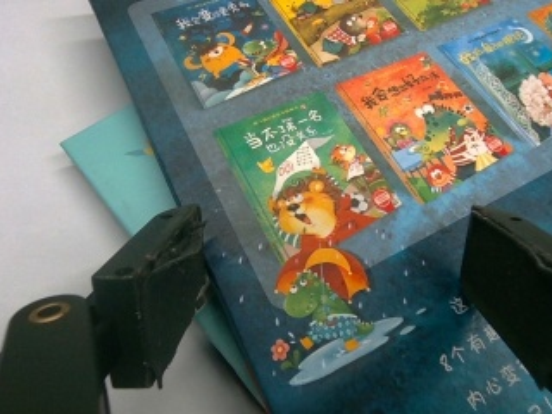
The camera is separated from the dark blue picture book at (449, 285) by 0.097 meters.
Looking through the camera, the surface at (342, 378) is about 0.091 meters away.
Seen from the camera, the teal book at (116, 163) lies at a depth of 0.133 meters.
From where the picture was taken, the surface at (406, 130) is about 0.129 meters away.
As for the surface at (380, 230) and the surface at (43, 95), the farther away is the surface at (43, 95).
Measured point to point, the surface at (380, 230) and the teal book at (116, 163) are 0.092 meters apart.
